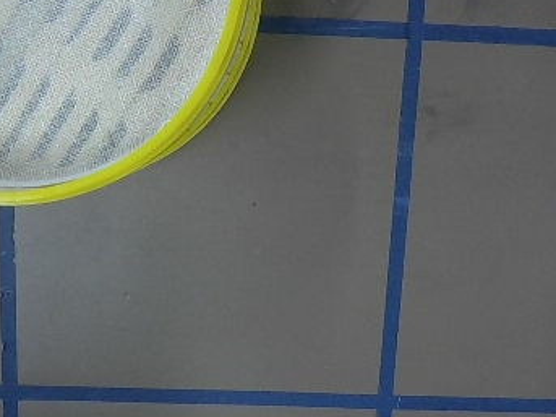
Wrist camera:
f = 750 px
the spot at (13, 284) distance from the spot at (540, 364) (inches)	13.5
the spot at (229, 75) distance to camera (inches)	14.5
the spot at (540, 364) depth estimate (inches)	19.2
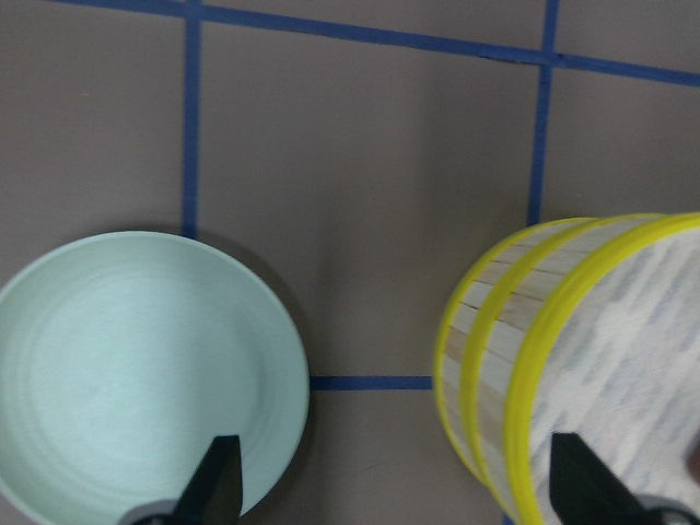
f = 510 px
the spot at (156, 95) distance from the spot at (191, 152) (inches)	1.6
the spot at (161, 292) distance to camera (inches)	13.0
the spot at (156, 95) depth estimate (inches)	12.7
